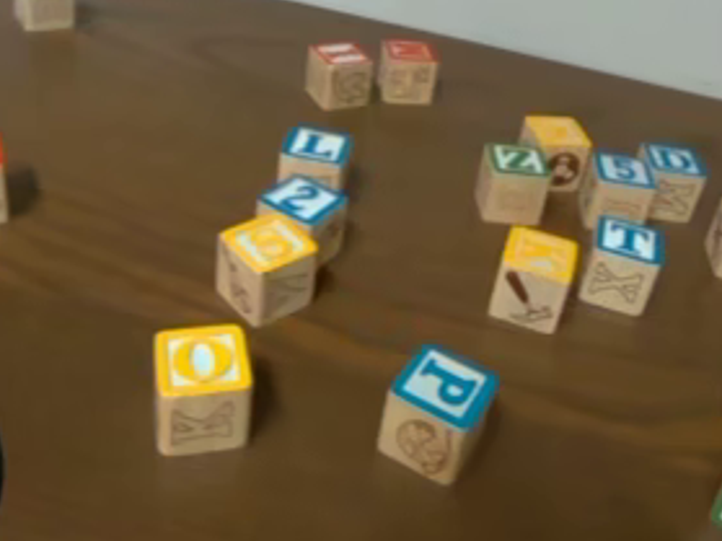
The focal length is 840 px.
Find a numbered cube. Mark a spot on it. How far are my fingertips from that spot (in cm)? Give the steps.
Where the fingertips would meet: at (412, 463), depth ≈ 9.5 cm
Numbered cube: at (441, 392), depth ≈ 28.2 cm
Forward = object depth − fingertip depth = 28.2 − 9.5 = 18.7 cm
Right of the fingertips ≈ 0.9 cm
Down from the fingertips ≈ 4.5 cm
Total distance = √(forward² + right² + down²) = √(18.7² + 0.9² + 4.5²) = 19.3 cm
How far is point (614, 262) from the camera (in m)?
0.374
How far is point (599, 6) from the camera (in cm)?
59.6
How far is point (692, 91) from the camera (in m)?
0.613
